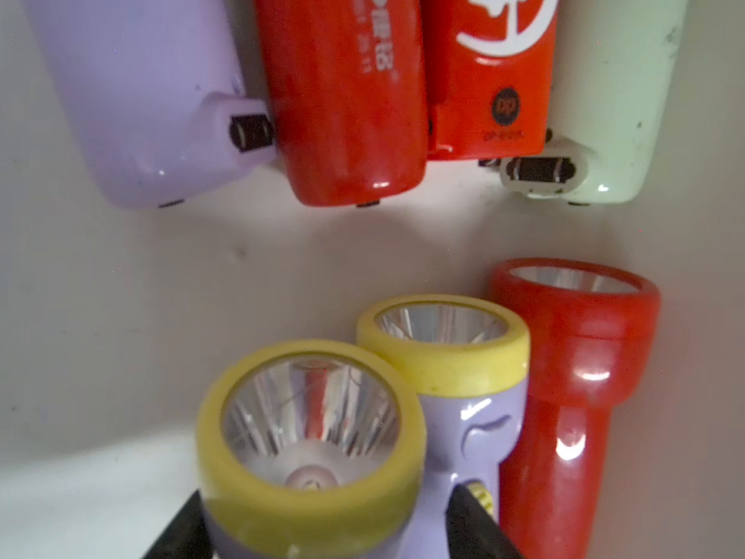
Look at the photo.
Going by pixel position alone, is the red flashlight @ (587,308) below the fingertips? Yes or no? No.
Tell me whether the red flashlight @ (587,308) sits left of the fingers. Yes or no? no
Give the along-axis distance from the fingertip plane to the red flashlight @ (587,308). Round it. Approximately 3 centimetres.
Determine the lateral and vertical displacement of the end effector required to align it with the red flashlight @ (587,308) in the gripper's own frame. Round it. Right 7 centimetres / up 3 centimetres.
